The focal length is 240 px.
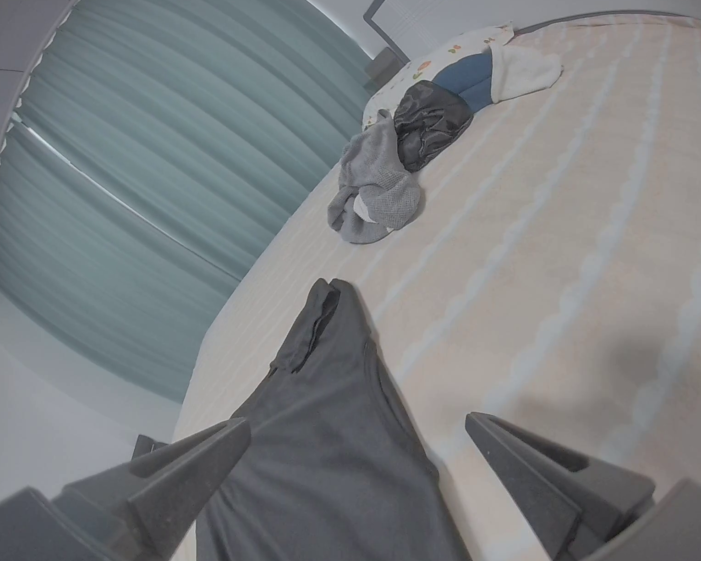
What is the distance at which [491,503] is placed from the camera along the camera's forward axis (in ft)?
0.29

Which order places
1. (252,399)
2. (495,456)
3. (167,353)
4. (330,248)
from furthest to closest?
(167,353) → (330,248) → (252,399) → (495,456)

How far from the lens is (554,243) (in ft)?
0.50

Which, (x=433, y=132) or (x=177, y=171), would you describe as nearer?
(x=433, y=132)

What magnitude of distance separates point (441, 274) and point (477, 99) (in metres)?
0.38

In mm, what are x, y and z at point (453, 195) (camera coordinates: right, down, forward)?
(132, -111, 284)

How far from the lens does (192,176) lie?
124.0cm

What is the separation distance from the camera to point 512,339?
14.2 centimetres

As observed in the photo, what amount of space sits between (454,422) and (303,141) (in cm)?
157.5

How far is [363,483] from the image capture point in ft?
0.48

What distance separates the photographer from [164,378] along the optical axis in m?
1.78

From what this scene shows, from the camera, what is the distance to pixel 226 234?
1.46m

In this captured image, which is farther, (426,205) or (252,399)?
(252,399)

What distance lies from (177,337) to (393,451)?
2.12 meters

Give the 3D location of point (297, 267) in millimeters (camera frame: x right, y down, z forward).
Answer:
(-131, -32, 580)

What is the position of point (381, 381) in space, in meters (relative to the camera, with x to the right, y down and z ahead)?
(0.028, 0.088, 0.196)

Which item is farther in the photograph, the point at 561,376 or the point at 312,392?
the point at 312,392

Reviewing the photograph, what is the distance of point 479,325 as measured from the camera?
0.546 feet

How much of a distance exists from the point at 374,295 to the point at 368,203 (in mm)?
139

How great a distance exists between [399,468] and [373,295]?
7.44 inches

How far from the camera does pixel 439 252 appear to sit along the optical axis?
0.804 ft

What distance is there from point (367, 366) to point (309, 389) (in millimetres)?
94

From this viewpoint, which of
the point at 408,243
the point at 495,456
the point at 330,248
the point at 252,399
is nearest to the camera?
the point at 495,456
